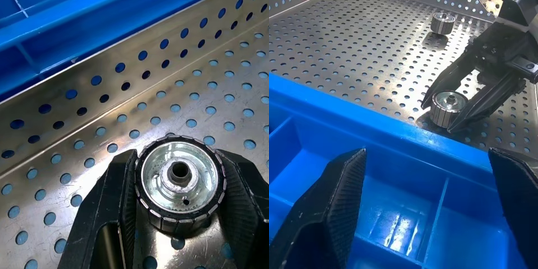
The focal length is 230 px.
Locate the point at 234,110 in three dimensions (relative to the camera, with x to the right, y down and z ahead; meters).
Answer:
(0.060, -0.014, 0.132)

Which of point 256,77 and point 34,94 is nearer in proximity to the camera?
point 34,94

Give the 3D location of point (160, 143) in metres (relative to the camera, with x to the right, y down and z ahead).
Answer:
(0.012, 0.004, 0.101)

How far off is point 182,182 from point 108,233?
35 mm

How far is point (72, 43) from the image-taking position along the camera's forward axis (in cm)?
11.3

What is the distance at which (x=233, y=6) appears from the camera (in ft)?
0.464

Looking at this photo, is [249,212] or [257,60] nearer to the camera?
[249,212]

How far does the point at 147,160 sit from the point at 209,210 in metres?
0.031

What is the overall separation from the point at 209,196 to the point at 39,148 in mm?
97

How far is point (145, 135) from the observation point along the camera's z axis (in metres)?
0.130

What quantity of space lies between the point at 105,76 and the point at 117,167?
0.196 ft

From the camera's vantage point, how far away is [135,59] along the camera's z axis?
0.413 ft

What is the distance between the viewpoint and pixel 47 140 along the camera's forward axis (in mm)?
130

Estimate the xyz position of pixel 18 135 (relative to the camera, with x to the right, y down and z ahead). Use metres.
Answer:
(-0.059, 0.001, 0.117)

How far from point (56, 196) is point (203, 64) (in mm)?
126

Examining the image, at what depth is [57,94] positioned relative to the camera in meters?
0.114

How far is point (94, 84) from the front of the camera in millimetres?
123

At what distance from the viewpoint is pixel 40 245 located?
10.6 cm

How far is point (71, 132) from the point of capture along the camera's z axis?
137mm

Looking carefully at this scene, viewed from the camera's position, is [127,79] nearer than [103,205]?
No

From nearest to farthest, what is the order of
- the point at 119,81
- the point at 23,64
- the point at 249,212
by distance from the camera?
1. the point at 249,212
2. the point at 23,64
3. the point at 119,81

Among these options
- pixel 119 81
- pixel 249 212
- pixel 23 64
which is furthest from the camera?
pixel 119 81
